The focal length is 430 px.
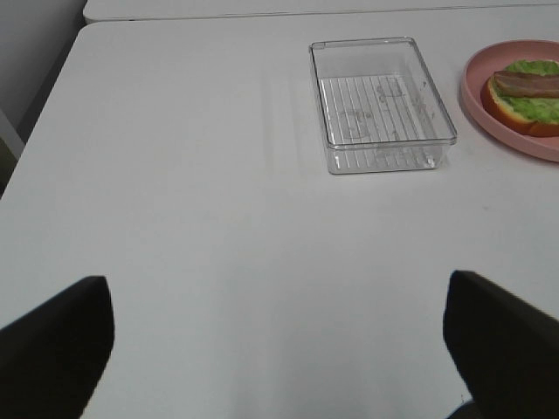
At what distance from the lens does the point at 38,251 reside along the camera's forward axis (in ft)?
1.35

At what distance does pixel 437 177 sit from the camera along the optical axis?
467 mm

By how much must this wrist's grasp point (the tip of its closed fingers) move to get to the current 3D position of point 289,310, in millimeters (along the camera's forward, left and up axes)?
(250, -10, -71)

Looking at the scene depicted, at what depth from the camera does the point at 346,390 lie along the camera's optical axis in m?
0.33

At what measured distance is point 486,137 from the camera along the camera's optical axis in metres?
0.51

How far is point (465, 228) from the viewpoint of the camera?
1.392ft

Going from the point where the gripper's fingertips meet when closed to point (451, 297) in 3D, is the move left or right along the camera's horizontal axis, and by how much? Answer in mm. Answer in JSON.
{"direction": "right", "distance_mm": 47}

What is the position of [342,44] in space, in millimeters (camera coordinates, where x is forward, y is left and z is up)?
(551, -82, 186)

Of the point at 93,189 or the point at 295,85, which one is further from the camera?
the point at 295,85

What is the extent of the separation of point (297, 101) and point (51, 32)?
0.40m

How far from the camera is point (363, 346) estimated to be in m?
0.35

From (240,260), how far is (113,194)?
0.529 feet

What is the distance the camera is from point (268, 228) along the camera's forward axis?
426mm

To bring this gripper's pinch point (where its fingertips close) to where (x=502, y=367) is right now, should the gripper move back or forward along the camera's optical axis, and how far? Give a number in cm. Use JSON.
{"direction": "back", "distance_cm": 2.6}

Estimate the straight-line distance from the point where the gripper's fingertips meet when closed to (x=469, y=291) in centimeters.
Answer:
5.0

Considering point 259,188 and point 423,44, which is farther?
point 423,44

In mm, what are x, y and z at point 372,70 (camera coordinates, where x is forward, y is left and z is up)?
(582, -127, 162)

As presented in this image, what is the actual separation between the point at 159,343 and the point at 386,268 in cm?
20.8

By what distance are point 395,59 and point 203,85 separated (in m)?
0.26

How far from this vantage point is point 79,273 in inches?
15.59

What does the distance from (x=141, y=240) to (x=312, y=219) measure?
168 millimetres

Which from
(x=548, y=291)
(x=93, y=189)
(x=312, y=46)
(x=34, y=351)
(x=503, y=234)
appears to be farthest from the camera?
(x=312, y=46)

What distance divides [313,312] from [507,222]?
0.22 meters

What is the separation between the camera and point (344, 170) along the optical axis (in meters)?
0.47

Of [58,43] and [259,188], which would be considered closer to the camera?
[259,188]

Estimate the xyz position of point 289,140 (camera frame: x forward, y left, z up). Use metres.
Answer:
(0.507, -0.014, 0.059)

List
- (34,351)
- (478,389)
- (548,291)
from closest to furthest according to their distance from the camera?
(34,351), (478,389), (548,291)
